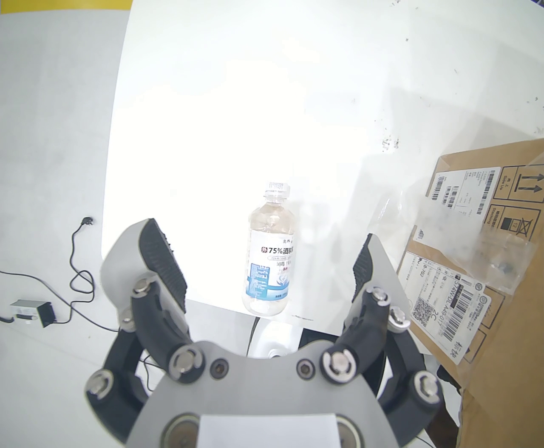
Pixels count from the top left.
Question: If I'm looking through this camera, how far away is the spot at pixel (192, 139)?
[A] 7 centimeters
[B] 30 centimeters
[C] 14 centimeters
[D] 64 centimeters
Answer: B

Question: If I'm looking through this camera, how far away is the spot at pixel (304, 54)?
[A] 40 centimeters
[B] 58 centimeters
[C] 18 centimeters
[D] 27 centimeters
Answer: D

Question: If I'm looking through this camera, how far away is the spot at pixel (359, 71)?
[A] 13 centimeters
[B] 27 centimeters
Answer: B

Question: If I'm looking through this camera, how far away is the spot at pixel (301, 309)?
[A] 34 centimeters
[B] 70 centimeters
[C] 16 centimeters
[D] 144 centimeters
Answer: A

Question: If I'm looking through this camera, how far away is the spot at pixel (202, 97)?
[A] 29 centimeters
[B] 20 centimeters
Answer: A

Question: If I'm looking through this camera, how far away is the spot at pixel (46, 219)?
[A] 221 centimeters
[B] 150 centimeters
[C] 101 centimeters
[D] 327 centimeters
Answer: C

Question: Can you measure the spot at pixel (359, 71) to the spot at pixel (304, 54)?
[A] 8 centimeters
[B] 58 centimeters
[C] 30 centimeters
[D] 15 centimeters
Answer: A

